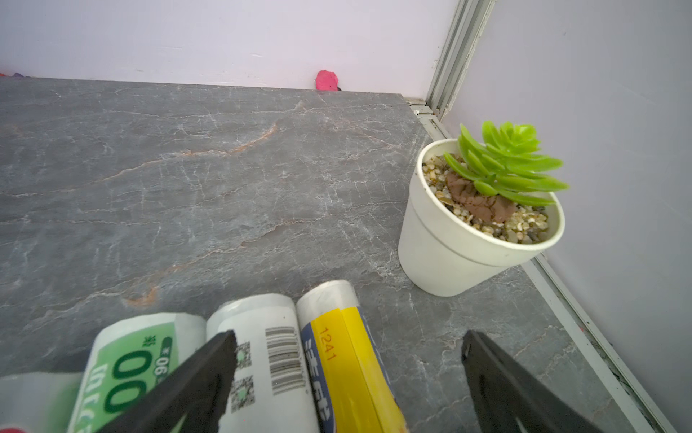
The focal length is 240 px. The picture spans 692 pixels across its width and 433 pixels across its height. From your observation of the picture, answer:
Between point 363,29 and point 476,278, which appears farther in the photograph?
point 363,29

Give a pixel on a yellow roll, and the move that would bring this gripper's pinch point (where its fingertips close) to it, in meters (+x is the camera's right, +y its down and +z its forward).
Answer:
(348, 359), offset (0.000, 0.019, 0.027)

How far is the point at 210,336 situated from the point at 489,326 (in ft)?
0.64

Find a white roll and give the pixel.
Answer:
[270, 348]

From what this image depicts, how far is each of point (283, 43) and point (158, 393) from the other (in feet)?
1.27

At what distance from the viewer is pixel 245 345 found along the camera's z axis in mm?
119

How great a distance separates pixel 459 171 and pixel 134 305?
228 millimetres

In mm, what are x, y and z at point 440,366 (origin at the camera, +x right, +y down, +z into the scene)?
(64, 98, 165)

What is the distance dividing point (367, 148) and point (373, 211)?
0.10m

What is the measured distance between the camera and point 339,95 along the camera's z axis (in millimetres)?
402

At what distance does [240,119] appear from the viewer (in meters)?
0.32

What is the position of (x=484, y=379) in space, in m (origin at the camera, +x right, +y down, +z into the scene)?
(0.047, 0.053, 0.082)

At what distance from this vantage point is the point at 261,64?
0.35 m

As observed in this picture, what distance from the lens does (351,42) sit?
1.171ft

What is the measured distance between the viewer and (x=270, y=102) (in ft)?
1.18

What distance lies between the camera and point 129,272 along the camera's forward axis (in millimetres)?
174

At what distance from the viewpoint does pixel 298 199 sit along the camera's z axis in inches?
9.55

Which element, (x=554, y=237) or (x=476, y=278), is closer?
(x=554, y=237)

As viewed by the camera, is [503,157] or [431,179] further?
[431,179]
